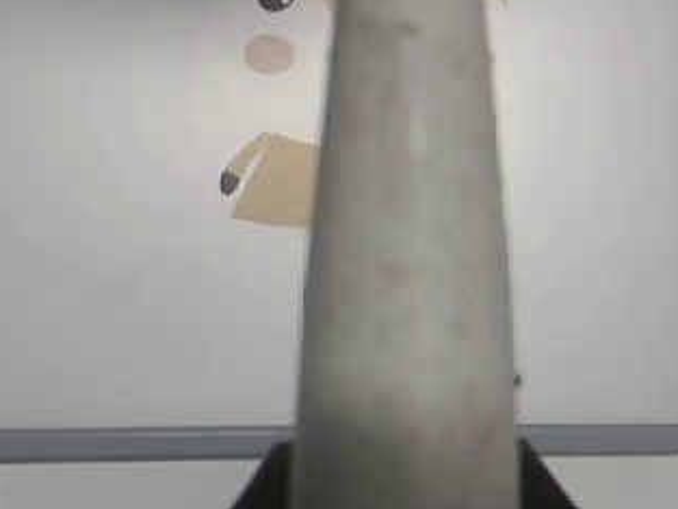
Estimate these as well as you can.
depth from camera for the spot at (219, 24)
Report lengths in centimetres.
The depth is 29.9 centimetres.
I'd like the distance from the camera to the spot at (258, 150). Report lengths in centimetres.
The camera is 29.7 centimetres from the spot at (258, 150).
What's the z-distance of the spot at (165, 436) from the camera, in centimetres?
Roughly 29.1 centimetres.
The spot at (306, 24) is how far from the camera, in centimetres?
Its depth is about 30.0 centimetres.
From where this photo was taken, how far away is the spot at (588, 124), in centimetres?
Looks like 30.3 centimetres.
